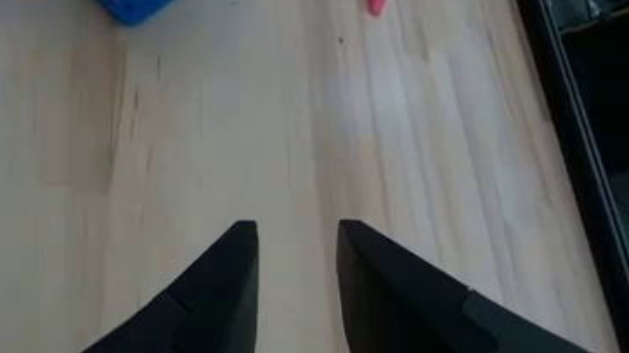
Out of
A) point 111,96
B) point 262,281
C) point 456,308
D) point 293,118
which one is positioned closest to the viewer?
point 456,308

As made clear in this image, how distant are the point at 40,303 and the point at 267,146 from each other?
0.132 meters

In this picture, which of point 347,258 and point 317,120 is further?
point 317,120

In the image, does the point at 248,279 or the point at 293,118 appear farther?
the point at 293,118

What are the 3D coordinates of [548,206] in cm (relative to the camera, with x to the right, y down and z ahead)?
(17.3, 2.2, 44.8)

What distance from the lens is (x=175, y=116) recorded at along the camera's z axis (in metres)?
0.251

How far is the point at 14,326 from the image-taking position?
0.593 ft

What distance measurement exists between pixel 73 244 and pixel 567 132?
1.392 feet

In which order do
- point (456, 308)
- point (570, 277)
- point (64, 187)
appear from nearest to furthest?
1. point (456, 308)
2. point (64, 187)
3. point (570, 277)

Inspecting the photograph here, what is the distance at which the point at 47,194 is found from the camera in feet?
0.659

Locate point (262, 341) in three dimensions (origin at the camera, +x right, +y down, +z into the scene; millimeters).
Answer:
(-23, 70, 243)

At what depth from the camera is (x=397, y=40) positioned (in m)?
0.392

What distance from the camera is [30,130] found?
204mm

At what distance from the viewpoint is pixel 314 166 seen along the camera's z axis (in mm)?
298

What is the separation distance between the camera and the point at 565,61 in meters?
0.526

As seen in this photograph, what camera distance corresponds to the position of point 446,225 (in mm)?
355

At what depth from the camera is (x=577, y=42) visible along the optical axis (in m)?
2.496

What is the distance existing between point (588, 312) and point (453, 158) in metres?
0.155

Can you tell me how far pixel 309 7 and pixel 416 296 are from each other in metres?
0.291

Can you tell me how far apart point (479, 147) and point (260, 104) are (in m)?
0.189

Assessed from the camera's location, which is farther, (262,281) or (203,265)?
(262,281)

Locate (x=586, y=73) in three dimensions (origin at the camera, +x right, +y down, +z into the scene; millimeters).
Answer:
(1113, -431, 2449)
